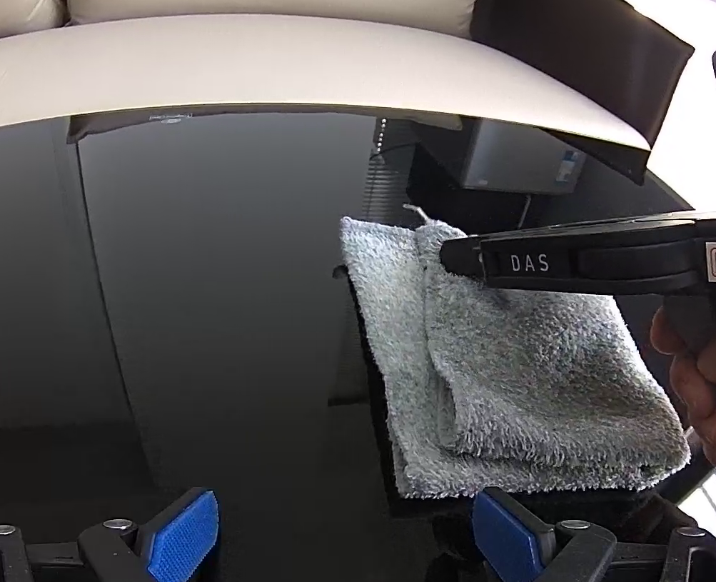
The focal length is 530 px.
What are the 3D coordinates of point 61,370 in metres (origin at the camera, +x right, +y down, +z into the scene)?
(-0.128, 0.031, 0.205)

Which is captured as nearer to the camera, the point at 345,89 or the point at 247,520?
the point at 247,520

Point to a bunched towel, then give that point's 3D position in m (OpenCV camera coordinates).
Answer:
(510,364), at (0.063, 0.029, 0.215)

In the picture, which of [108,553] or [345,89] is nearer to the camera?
[108,553]

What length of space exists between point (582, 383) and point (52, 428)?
0.218 metres

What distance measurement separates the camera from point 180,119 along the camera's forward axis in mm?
423

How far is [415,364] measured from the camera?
0.739 feet

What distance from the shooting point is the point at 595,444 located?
0.190 meters

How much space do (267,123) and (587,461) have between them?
1.169 ft

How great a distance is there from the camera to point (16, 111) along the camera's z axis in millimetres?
524

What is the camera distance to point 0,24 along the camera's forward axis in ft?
2.620

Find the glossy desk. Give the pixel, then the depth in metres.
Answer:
[88, 335], 0.223 metres

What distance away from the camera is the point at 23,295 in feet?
0.781

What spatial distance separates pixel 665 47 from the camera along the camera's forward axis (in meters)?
0.759

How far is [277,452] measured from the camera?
191mm

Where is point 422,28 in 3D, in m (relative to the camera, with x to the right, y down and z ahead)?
(0.150, -0.615, 1.137)

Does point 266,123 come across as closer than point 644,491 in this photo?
No

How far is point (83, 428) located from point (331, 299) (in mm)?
131

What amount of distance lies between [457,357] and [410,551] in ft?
0.277
